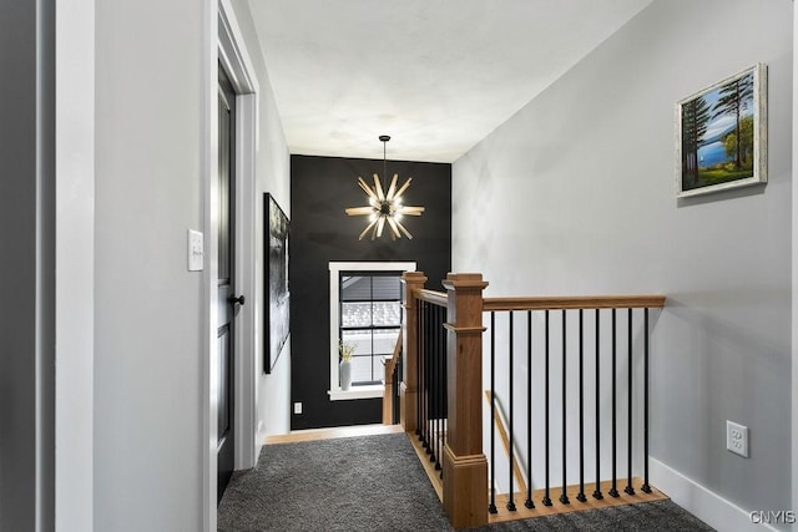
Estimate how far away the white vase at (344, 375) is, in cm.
536.3
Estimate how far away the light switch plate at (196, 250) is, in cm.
128.8
